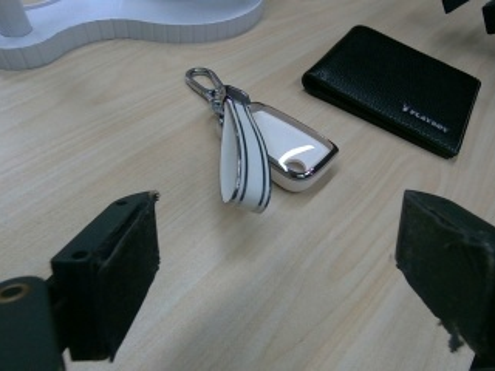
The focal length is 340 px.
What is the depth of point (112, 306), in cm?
6.8
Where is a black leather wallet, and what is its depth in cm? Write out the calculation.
Location: (373, 76)
Opposite edges: (325, 54), (468, 121)
Apparent span = √((468 − 325)² + (121 − 54)²) = 158 px
Actual span ≈ 11.2 cm
Depth = focal length × actual span / apparent span = 340 × 11.2 / 158 = 24.1 cm
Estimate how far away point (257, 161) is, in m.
0.152
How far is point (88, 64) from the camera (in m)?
0.237
